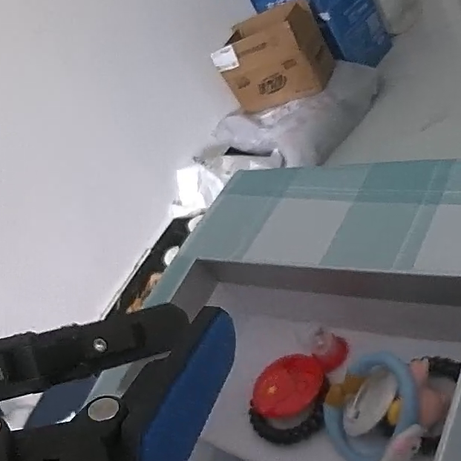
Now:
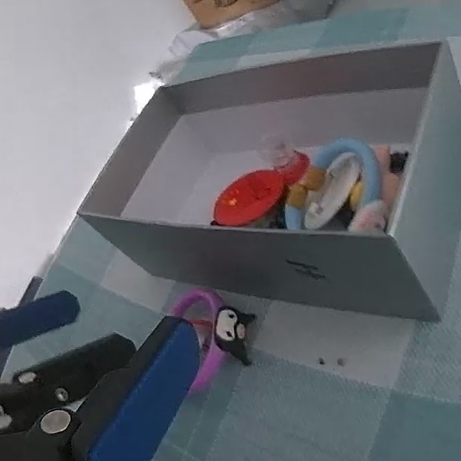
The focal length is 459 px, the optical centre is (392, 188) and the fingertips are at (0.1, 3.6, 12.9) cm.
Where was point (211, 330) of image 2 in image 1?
out of view
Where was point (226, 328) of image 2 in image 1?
out of view
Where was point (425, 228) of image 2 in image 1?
out of view
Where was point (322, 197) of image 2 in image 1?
[361, 399]
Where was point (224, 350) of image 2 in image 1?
out of view
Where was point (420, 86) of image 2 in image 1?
out of view
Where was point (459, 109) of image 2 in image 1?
out of view
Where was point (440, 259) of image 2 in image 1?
out of view
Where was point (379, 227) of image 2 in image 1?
[415, 452]
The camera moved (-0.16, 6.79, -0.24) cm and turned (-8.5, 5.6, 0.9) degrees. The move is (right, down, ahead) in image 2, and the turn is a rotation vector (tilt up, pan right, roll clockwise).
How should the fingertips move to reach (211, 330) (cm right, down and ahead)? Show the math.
Same point in image 1: out of view, so can't triangulate
Depth: about 18.6 cm
Right of the camera: about -8.1 cm
Down from the camera: about 6.3 cm
Offset = (right, down, depth) - fingertips = (-8.1, 6.3, 18.6) - (0.1, 3.6, 12.9) = (-8.2, 2.7, 5.7) cm
If I closed now, would that point be between the fingertips? no
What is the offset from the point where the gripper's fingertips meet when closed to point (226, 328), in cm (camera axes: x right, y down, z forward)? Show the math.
Same point in image 1: out of view, so can't triangulate
Depth: about 18.0 cm
Right of the camera: about -7.1 cm
Down from the camera: about 6.0 cm
Offset = (right, down, depth) - fingertips = (-7.1, 6.0, 18.0) - (0.1, 3.6, 12.9) = (-7.2, 2.4, 5.1) cm
If I closed now, would that point be between the fingertips? no
